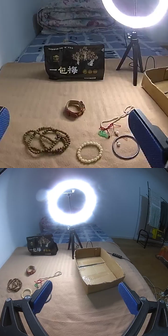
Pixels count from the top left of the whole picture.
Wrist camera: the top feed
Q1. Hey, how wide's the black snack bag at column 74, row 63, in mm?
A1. In reality, the black snack bag at column 74, row 63 is 141 mm wide.

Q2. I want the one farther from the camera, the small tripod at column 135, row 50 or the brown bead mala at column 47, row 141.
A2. Of the small tripod at column 135, row 50 and the brown bead mala at column 47, row 141, the one sitting further away is the small tripod.

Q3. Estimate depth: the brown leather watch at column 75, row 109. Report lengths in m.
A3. The estimated depth of the brown leather watch at column 75, row 109 from the camera is 0.435 m.

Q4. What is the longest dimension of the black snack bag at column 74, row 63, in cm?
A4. From one end to the other, the black snack bag at column 74, row 63 is roughly 23.6 cm.

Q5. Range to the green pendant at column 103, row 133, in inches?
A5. In camera coordinates, the green pendant at column 103, row 133 has a depth of 13.4 in.

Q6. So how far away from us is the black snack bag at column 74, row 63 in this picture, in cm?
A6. The black snack bag at column 74, row 63 appears at a camera distance of 55.8 cm.

